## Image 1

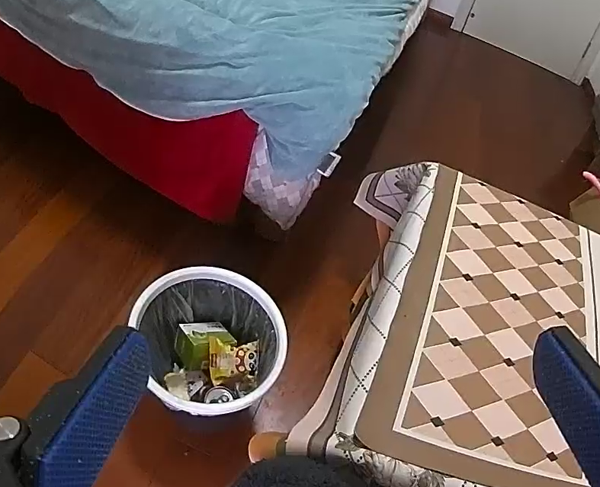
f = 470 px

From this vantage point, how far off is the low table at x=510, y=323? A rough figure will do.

Somewhere near 0.61 m.

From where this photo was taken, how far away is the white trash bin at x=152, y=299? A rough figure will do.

Somewhere near 0.73 m.

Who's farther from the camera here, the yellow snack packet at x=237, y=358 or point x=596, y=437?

It would be the yellow snack packet at x=237, y=358.

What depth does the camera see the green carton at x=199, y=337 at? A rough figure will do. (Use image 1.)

Around 0.79 m.

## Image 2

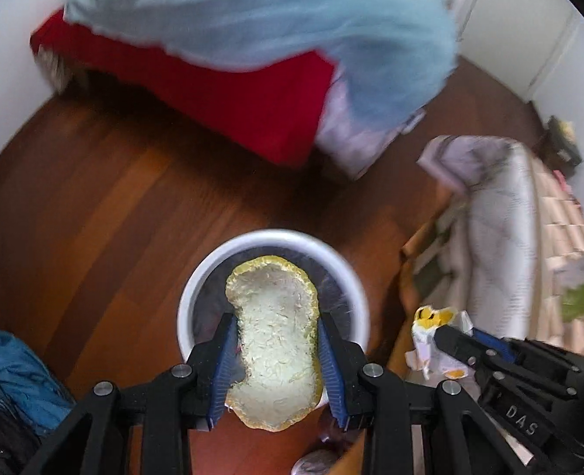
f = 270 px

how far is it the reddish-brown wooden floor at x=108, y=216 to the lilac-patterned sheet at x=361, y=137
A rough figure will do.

Roughly 0.70 m in a straight line.

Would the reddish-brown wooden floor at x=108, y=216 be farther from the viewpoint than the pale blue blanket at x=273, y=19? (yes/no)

Yes.

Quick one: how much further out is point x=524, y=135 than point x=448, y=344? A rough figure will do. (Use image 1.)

1.29 m more distance.

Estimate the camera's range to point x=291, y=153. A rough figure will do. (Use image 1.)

About 0.83 m from the camera.

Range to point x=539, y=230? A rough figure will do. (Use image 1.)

It's about 0.76 m away.

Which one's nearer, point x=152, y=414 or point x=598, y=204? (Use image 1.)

The closer one is point x=152, y=414.

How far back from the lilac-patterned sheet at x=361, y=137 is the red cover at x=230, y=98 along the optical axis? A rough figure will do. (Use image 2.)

0.08 m farther.

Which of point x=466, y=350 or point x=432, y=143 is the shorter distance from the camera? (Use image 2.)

Point x=466, y=350 is nearer the lens.

